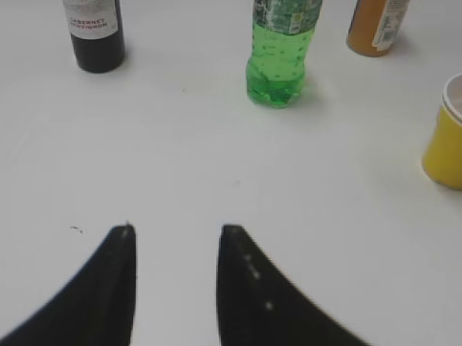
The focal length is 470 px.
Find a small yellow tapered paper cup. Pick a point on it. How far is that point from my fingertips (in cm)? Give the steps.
Where the fingertips would meet: at (176, 263), depth ≈ 12.0 cm
Small yellow tapered paper cup: at (450, 136), depth ≈ 39.7 cm
Ahead = object depth − fingertip depth = 39.7 − 12.0 = 27.7 cm
Right of the fingertips ≈ 23.4 cm
Down from the fingertips ≈ -3.3 cm
Straight-line distance = √(ahead² + right² + down²) = √(27.7² + 23.4² + (-3.3)²) = 36.4 cm
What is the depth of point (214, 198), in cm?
42.9
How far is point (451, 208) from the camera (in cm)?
41.7
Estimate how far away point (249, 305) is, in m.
0.084
